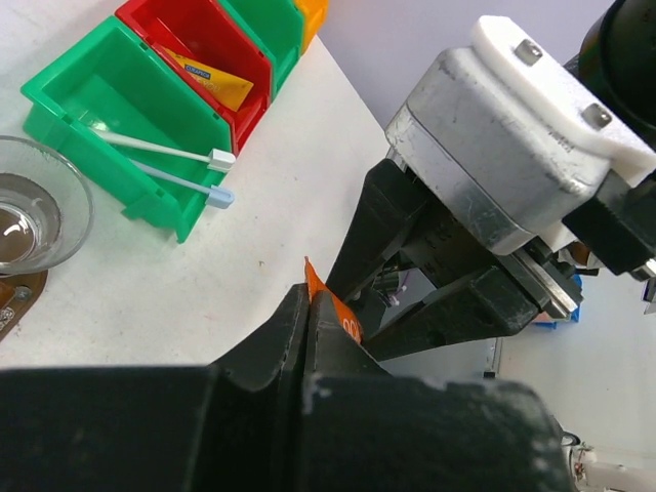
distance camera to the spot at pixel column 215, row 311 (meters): 0.466
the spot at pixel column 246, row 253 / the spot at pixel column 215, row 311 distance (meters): 0.085
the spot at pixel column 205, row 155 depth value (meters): 0.463
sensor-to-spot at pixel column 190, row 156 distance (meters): 0.427
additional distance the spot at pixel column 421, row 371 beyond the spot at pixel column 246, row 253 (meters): 0.232
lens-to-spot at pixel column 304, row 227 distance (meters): 0.595
